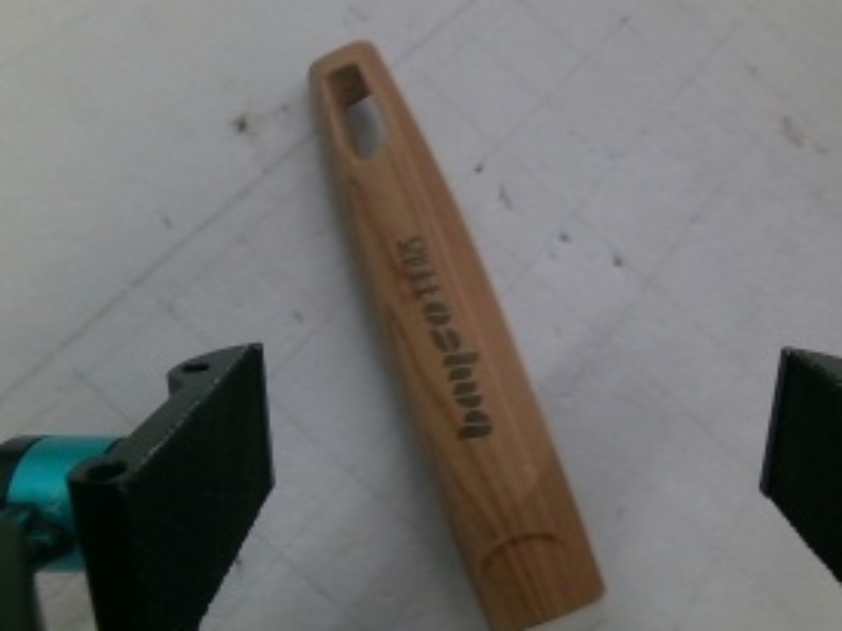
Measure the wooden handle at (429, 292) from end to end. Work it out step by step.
Actual span: about 11.8 cm
Edges: (339, 51), (552, 619)
Span in the image = sqrt((552 - 339)^2 + (619 - 51)^2) = 607 px
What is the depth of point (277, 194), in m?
0.14
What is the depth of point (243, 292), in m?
0.13
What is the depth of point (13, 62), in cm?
13.1
